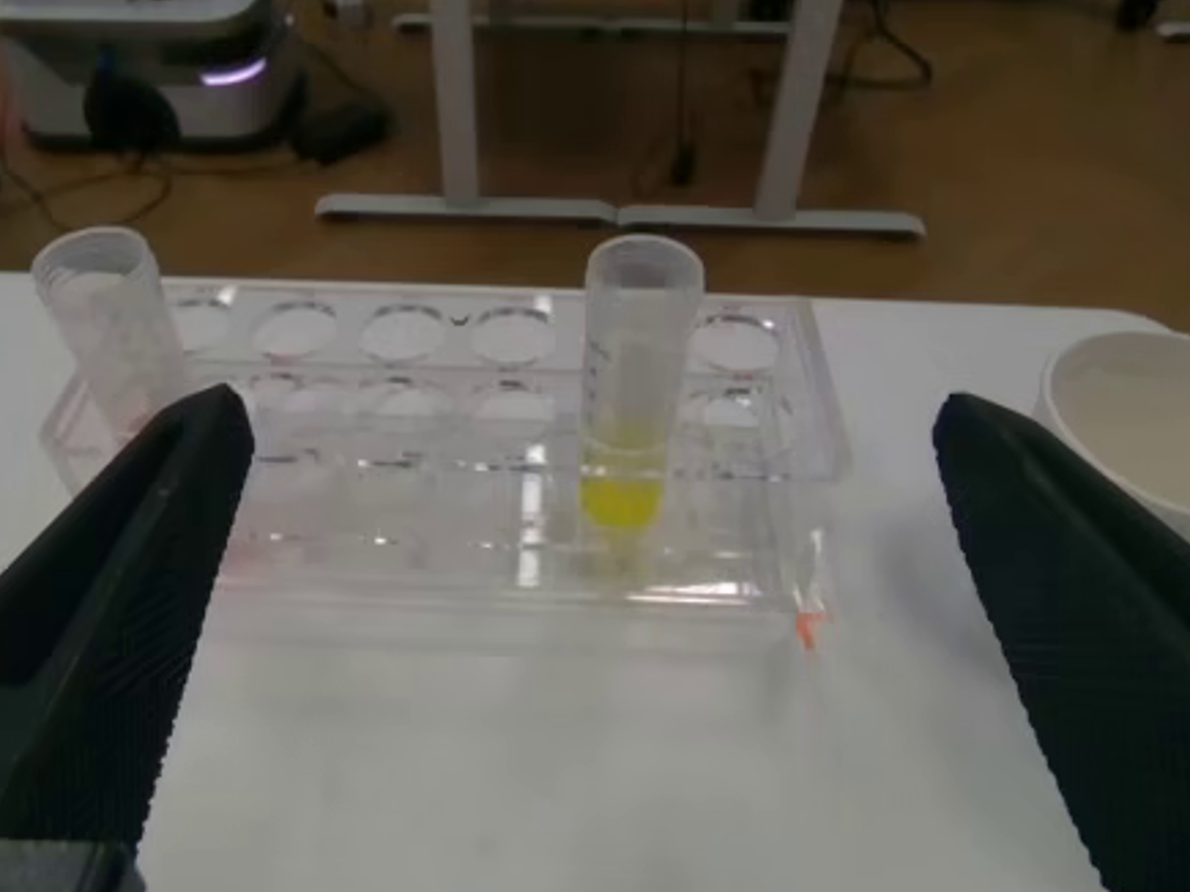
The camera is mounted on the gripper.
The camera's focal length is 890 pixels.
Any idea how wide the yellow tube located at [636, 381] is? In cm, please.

Around 3cm across.

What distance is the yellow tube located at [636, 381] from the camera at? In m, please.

0.24m.

